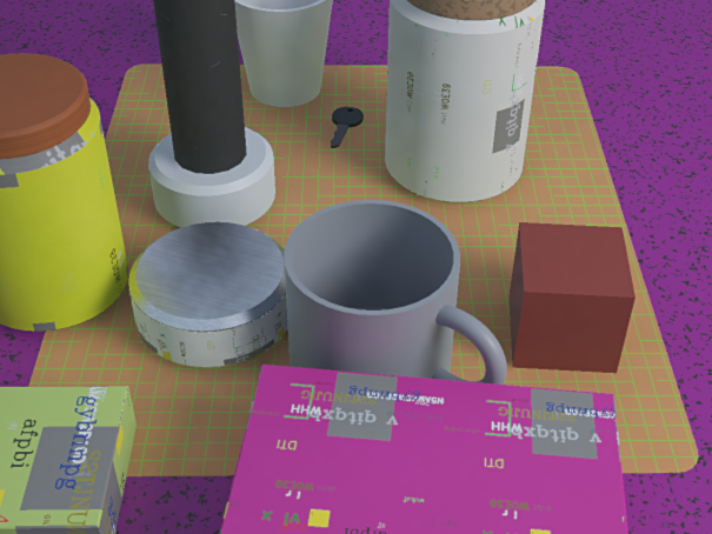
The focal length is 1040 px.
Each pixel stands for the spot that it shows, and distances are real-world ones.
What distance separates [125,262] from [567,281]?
242 mm

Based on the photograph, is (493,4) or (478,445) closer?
(478,445)

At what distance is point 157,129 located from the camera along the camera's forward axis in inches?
27.77

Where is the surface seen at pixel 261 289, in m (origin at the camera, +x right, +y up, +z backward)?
(-0.048, -0.012, -0.535)

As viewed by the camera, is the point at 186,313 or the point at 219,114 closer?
the point at 186,313

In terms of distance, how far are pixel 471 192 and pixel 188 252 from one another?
181 mm

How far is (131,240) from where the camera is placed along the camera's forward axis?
61.9 centimetres

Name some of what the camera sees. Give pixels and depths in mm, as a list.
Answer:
- jar (28, 189): 494 mm
- block (570, 298): 507 mm
- can (210, 294): 532 mm

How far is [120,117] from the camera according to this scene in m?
0.717

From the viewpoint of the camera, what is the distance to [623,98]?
29.16 inches

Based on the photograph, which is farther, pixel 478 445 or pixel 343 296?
pixel 343 296

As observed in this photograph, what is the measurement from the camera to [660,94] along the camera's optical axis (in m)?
0.744

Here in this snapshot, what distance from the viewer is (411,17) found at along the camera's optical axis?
574 mm

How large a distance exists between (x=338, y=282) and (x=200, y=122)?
0.403 feet

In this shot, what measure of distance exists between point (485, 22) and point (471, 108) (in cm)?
5.2

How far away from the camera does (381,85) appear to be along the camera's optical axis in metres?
0.750

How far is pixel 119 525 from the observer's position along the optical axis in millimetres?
471

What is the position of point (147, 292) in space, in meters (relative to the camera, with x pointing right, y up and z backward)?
(-0.106, -0.013, -0.534)
